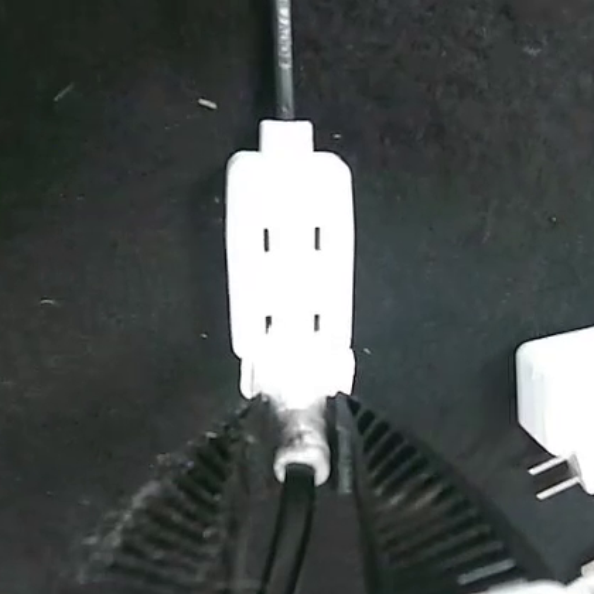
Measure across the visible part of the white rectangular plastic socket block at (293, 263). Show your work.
Physical size ~ 2.9 cm
Edge pixels: (228, 263), (352, 263)
Size in the image = 352 - 228 = 124 px
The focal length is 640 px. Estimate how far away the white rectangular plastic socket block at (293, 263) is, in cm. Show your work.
Distance = focal length * physical size / size in the image = 640 * 2.9 / 124 = 15.0 cm
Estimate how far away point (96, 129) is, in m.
0.153
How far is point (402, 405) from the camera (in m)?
0.197
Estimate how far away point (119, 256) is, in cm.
16.5
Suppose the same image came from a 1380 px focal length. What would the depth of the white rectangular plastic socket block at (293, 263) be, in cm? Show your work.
Distance = focal length * physical size / size in the image = 1380 * 2.9 / 124 = 32.3 cm
